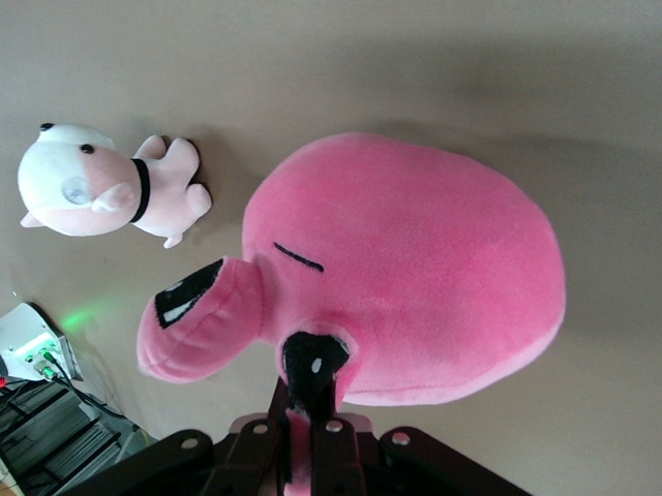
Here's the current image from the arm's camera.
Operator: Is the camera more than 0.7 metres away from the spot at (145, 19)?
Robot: No
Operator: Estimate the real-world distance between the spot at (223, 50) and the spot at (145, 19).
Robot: 0.114 metres
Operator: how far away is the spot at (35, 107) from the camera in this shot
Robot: 0.618 metres
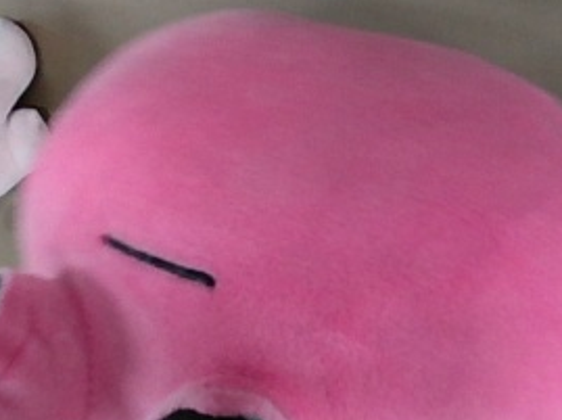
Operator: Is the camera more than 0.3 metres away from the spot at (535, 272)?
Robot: No
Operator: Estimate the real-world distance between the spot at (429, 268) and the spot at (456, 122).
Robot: 0.048 metres
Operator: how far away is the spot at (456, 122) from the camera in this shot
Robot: 0.216 metres
